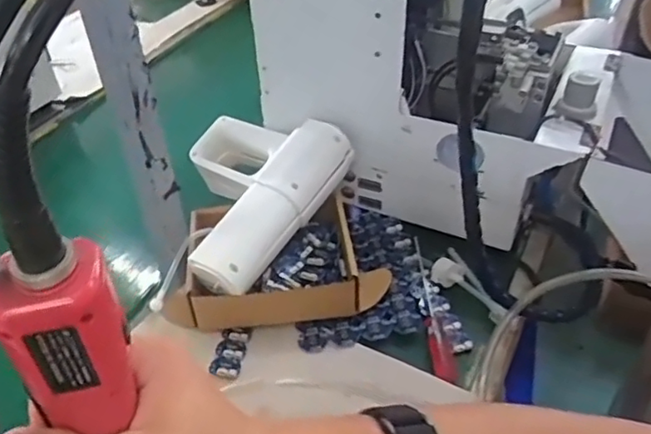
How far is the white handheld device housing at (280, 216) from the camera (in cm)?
63.6
